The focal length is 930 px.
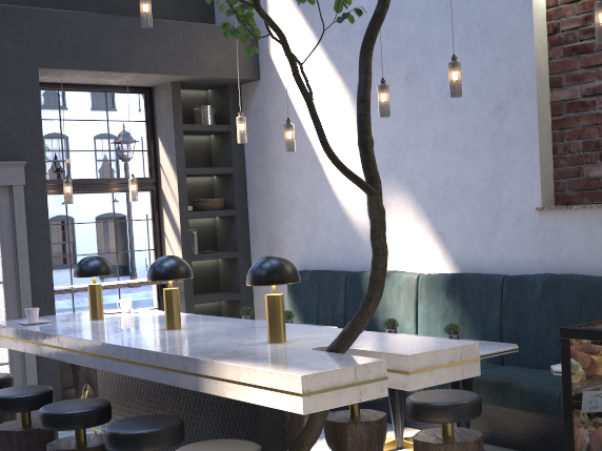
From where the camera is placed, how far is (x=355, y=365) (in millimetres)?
3663

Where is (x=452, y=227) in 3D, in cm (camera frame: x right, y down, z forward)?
(118, 2, 728)

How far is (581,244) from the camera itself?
6.32 m

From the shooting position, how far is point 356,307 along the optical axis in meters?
7.96

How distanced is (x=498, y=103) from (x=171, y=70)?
3.24 m

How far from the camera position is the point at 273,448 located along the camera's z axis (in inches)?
178

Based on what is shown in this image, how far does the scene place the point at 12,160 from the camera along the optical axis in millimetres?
7730

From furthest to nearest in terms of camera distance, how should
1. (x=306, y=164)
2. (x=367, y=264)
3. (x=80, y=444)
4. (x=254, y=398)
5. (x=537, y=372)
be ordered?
(x=306, y=164)
(x=367, y=264)
(x=537, y=372)
(x=80, y=444)
(x=254, y=398)

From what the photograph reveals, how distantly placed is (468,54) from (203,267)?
12.7 feet

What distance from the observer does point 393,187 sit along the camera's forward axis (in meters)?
7.80

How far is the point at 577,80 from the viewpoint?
6.47m

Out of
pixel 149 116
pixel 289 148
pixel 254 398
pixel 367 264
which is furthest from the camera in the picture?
pixel 149 116

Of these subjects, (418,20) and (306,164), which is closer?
(418,20)

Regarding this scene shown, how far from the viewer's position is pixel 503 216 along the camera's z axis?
686 cm

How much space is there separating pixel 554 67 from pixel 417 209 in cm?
162

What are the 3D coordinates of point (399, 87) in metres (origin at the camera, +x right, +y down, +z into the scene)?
(0.81, -1.13, 7.68)

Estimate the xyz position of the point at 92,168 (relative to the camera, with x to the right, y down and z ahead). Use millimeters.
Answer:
(-1992, -540, 8977)

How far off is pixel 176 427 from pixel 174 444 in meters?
0.08

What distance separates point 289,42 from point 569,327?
6.63m

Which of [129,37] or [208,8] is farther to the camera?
[208,8]

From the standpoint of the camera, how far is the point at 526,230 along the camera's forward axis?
22.0ft

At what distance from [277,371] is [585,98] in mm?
3761

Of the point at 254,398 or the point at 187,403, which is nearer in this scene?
the point at 254,398
